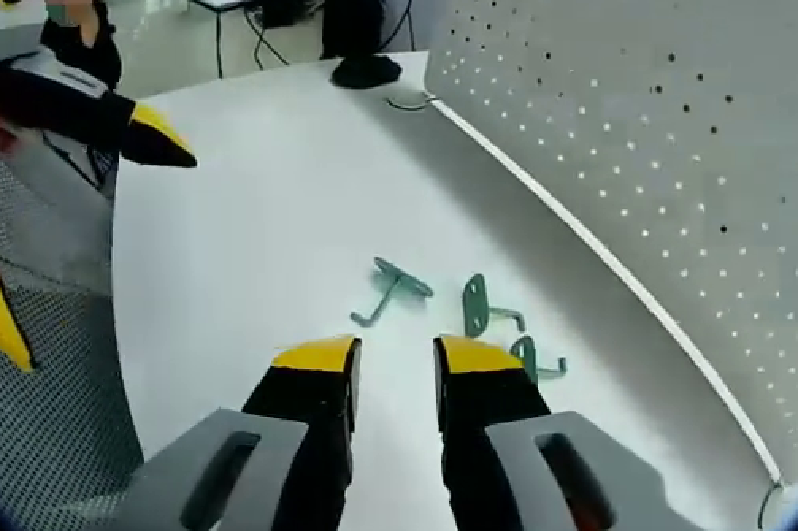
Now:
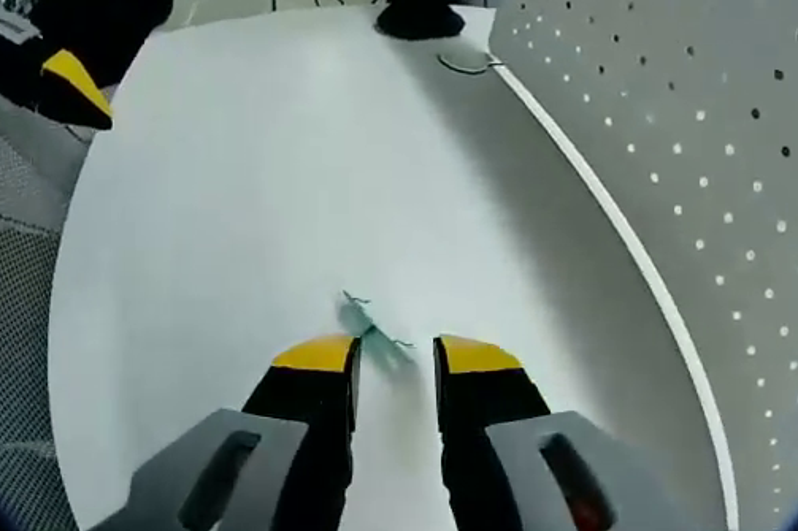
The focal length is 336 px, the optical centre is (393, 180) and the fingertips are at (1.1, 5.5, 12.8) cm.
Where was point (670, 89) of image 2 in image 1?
[582, 108]
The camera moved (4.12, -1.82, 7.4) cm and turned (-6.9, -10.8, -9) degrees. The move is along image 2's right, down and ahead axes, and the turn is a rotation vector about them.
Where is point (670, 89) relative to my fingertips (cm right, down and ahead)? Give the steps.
Match in image 1: (582, 108)
Lens distortion: too large to triangulate
Estimated depth ≈ 14.0 cm
Right of the camera ≈ 16.0 cm
Down from the camera ≈ -5.3 cm
Offset = (right, down, depth) - fingertips = (16.0, -5.3, 14.0) - (1.1, 5.5, 12.8) = (14.9, -10.8, 1.2) cm
Between the fingers? no
